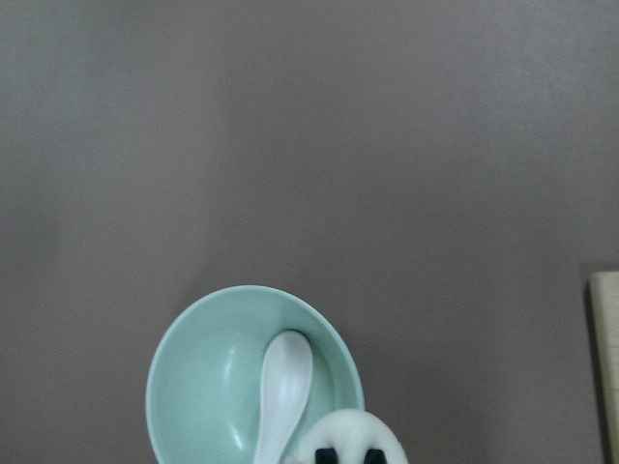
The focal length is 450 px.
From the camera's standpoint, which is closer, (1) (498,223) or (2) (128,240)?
(1) (498,223)

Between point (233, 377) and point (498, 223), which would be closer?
point (498, 223)

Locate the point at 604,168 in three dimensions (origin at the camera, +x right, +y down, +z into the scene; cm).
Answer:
(18.0, -3.8, 27.3)

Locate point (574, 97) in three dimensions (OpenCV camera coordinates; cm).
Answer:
(16.8, -8.5, 28.5)

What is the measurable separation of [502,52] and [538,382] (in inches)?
8.43

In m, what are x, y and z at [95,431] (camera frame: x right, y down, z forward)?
(-0.167, 0.156, 0.346)

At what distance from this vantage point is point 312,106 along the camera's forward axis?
0.337 meters

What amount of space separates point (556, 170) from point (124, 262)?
323 millimetres

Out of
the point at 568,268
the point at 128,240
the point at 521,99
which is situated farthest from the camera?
the point at 128,240

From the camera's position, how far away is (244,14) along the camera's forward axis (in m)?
0.368

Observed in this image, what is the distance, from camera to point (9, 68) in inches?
17.36

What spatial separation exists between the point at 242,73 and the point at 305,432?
0.892 feet

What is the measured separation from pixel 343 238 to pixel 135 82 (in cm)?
23.4

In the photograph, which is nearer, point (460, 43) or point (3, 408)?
point (460, 43)

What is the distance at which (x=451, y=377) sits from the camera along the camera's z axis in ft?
0.917

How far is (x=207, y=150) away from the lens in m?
0.357

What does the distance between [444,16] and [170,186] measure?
0.243m

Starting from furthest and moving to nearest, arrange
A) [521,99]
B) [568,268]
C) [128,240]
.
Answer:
[128,240] → [521,99] → [568,268]

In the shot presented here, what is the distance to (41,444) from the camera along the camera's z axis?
35.9 centimetres

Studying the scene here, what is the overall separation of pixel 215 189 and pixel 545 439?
0.907 feet

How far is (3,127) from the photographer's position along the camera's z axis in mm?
430

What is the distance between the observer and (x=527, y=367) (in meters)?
0.268

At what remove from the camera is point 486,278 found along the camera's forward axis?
0.928ft
